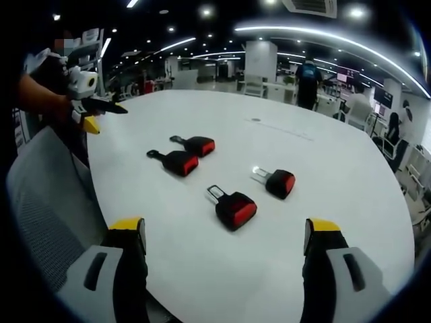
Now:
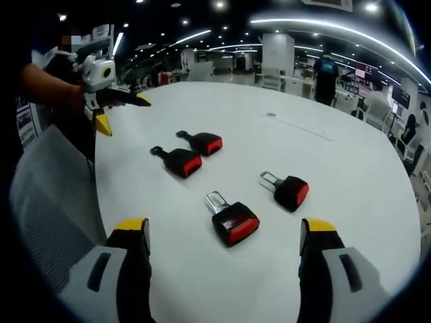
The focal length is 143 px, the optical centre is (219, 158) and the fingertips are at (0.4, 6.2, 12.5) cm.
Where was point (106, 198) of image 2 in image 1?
[106, 198]
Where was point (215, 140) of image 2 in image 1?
[208, 142]
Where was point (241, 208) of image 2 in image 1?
[240, 196]
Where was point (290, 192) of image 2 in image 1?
[279, 182]
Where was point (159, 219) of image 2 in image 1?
[161, 214]
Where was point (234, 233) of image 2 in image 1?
[237, 216]
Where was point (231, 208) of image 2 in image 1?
[231, 197]
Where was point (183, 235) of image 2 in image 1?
[188, 224]
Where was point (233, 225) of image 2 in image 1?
[236, 210]
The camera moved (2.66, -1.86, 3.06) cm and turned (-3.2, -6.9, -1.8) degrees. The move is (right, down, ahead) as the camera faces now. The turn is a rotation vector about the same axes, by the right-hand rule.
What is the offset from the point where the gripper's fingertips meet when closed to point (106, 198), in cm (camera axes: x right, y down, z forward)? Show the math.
Match in image 1: (106, 198)
Lens distortion: too large to triangulate
Depth: about 22.4 cm
Right of the camera: about -24.2 cm
Down from the camera: about 8.6 cm
From the fingertips = (right, down, depth) - fingertips = (-24.2, 8.6, 22.4) - (0.4, 6.2, 12.5) = (-24.6, 2.4, 9.9) cm
Is that point where the fingertips would close? no
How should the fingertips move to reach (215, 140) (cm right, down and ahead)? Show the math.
Match in image 1: (208, 142)
Lens distortion: small
Corrected for the turn = (208, 142) rotated by (3.2, 6.9, 1.8) degrees = (226, 134)
Parallax in x = 226 - 215 = 11 px
Pixels from centre = 226 - 219 = 7 px
Depth = (focal length * move right - pixels from centre * move ahead) / parallax = (143 * 2.66 - 7 * 3.06) / 11 = (380.38 - 21.42) / 11 = 358.96 / 11 = 32.6 cm
Right of the camera: about -1.1 cm
Down from the camera: about -4.3 cm
From the fingertips = (right, down, depth) - fingertips = (-1.1, -4.3, 32.6) - (0.4, 6.2, 12.5) = (-1.5, -10.5, 20.1) cm
Is that point where the fingertips would close? no
